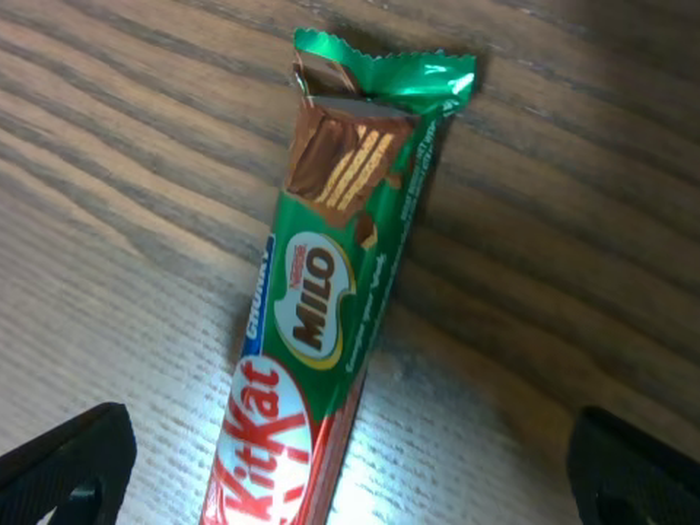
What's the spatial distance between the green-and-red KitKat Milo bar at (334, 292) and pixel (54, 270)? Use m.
0.088 meters
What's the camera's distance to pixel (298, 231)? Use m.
0.097 meters
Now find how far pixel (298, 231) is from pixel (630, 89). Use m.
0.078 meters
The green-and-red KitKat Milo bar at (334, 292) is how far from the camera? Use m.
0.097 meters
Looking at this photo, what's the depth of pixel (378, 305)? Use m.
0.103 meters
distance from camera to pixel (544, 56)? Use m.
0.105 meters
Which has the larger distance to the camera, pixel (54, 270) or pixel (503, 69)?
Pixel (54, 270)
